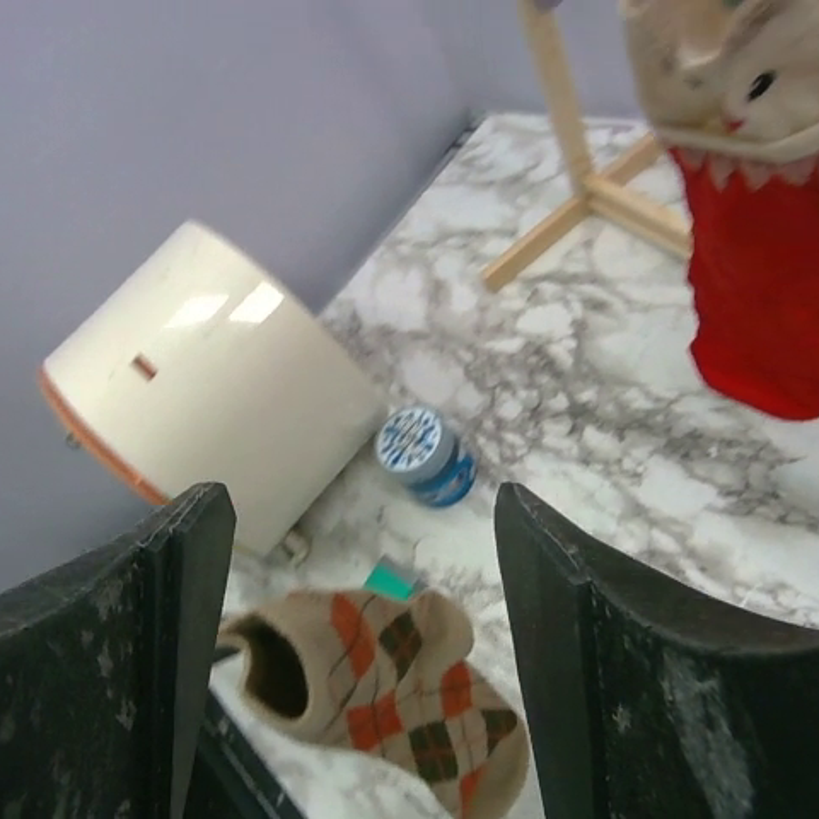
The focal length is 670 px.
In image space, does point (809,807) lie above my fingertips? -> No.
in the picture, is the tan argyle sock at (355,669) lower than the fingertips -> Yes.
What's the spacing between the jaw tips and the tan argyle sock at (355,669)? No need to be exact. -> 12 cm in a straight line.
